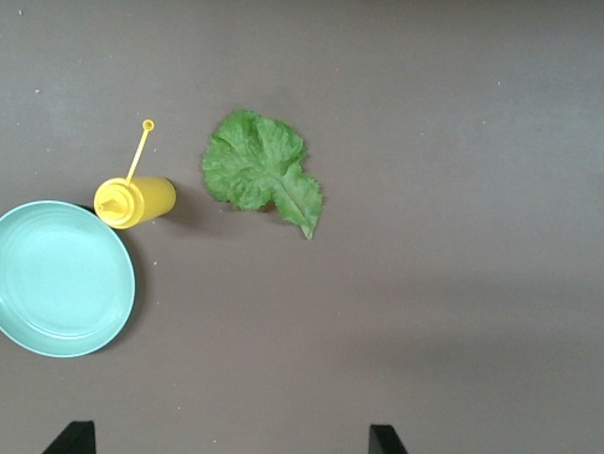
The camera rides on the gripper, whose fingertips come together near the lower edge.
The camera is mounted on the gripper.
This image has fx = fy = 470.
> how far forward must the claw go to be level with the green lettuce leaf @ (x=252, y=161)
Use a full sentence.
The green lettuce leaf @ (x=252, y=161) lies ahead of the gripper tips, along the gripper axis, by 16 inches.
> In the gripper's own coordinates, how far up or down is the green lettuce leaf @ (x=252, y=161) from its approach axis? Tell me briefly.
The gripper should go 5 inches up.
